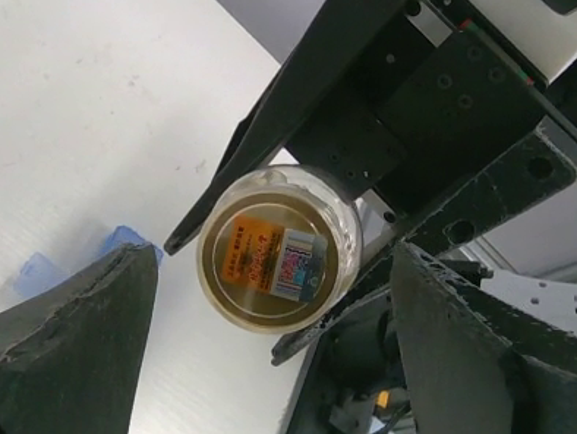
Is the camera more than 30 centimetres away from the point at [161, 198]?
Yes

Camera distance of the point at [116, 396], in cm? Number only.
11.6

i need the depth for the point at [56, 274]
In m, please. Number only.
0.381

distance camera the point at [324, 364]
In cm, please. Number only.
49.3

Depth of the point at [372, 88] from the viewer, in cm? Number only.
22.1

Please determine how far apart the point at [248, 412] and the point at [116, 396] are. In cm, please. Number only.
34.0

